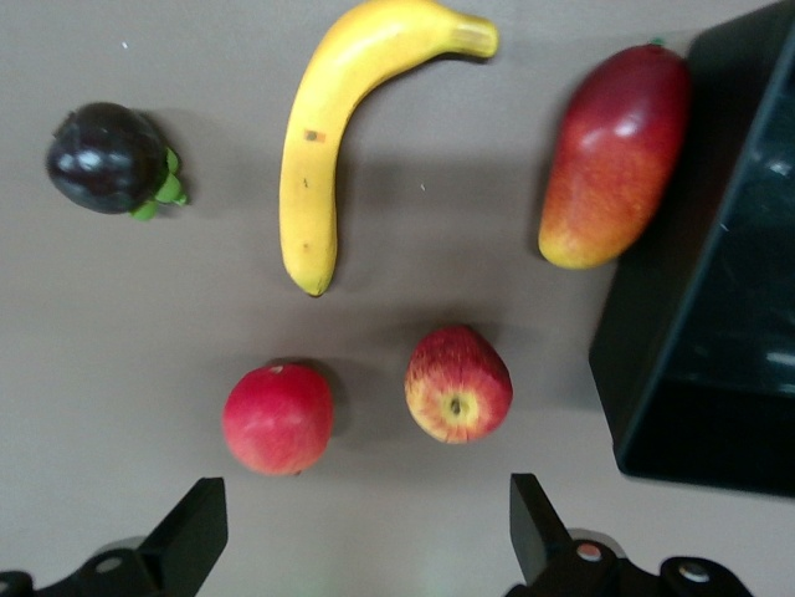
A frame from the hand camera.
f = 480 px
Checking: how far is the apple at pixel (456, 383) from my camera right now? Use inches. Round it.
12 inches
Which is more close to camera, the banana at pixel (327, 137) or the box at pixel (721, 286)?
The banana
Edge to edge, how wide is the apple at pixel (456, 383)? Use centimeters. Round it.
7 centimeters
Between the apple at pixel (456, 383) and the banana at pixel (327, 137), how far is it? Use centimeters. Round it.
16 centimeters
